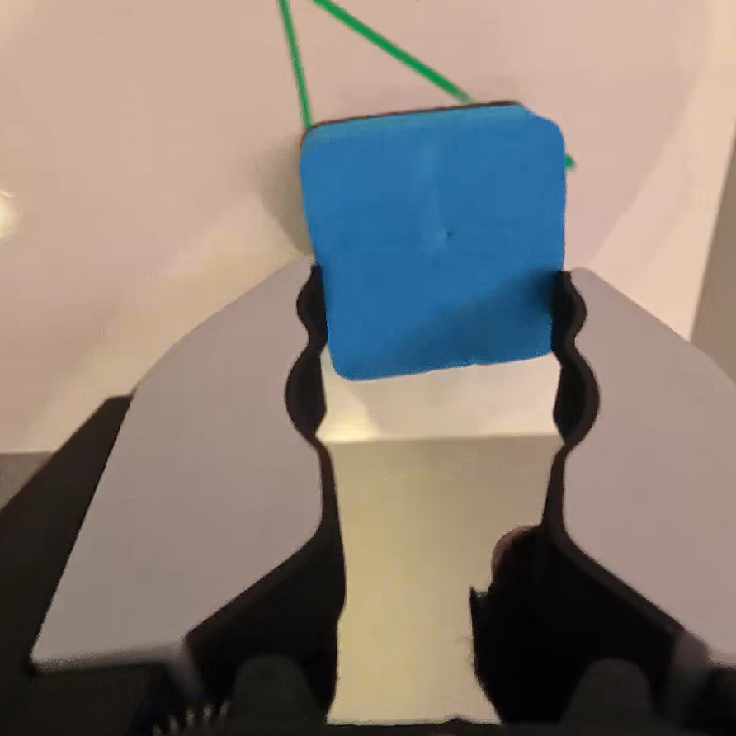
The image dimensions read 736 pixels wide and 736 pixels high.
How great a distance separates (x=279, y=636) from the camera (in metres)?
0.074

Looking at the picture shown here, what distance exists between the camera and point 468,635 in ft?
0.702

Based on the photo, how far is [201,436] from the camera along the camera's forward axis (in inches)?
3.52

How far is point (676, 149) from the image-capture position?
13.8cm

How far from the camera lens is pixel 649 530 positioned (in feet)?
0.238

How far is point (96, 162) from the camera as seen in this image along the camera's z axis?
0.460 ft

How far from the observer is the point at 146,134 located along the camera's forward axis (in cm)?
13.7

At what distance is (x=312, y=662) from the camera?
214 mm
